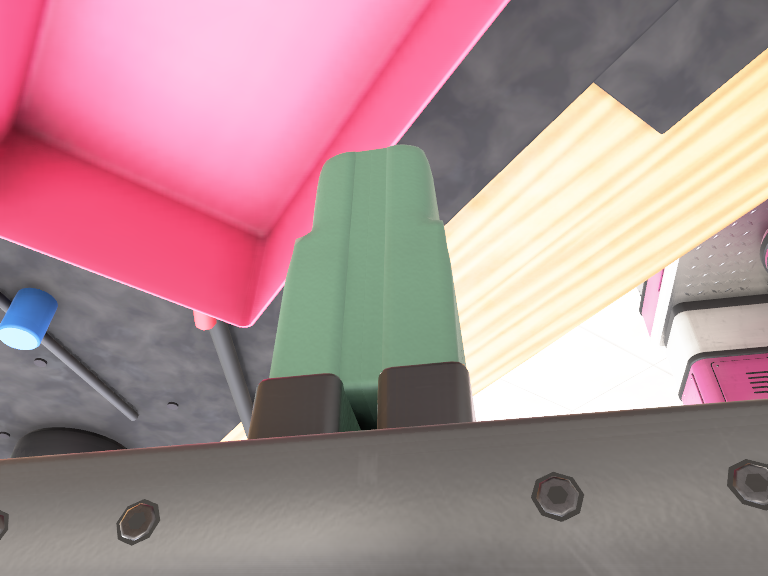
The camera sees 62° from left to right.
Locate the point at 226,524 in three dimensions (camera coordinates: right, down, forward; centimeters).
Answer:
(-1.6, 2.4, 6.5)

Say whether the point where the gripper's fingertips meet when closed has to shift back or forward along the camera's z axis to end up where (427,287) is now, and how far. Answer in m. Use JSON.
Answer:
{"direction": "back", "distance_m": 0.041}

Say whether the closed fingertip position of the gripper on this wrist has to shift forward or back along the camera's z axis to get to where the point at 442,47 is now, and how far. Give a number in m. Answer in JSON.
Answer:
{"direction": "forward", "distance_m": 0.231}

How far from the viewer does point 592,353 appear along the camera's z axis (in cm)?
195.8

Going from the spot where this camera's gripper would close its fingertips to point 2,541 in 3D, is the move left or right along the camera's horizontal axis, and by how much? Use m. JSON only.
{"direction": "left", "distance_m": 0.042}

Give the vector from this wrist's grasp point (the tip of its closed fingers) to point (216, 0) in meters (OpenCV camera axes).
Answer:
(-0.112, -0.177, 0.289)

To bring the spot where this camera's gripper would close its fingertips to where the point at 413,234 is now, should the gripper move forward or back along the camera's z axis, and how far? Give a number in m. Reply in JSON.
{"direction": "back", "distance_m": 0.032}

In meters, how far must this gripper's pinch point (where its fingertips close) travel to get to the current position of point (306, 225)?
0.35

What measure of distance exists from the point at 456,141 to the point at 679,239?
244 mm

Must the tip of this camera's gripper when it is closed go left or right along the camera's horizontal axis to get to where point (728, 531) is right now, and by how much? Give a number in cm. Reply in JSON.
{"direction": "right", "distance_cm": 2.9}

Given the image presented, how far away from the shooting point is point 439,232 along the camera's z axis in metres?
0.10

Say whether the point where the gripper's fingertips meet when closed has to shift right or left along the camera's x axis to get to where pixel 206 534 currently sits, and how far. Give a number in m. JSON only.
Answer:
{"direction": "left", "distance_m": 0.019}

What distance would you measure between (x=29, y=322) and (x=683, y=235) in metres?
0.63

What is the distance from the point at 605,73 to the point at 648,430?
452mm

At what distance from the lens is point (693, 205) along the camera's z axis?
0.56m

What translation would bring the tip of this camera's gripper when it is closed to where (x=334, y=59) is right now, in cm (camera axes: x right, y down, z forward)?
(-3.6, -14.9, 31.8)

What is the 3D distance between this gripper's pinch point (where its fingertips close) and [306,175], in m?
0.41

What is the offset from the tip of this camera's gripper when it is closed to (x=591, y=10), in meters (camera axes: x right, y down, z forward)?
(0.138, -0.173, 0.294)

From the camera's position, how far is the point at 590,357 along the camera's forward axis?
6.475 ft

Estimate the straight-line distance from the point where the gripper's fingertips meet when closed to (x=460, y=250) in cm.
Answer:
47.9
